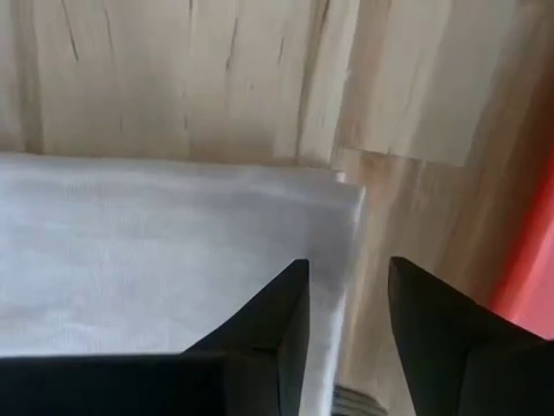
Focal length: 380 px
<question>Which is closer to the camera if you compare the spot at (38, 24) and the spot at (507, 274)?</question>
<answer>spot at (38, 24)</answer>
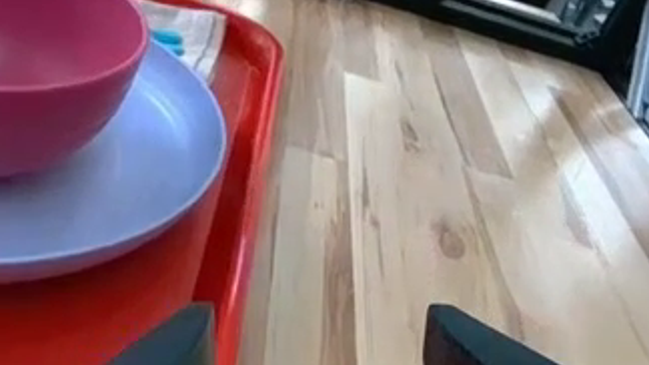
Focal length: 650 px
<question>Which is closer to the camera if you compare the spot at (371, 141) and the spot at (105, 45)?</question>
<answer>spot at (105, 45)</answer>
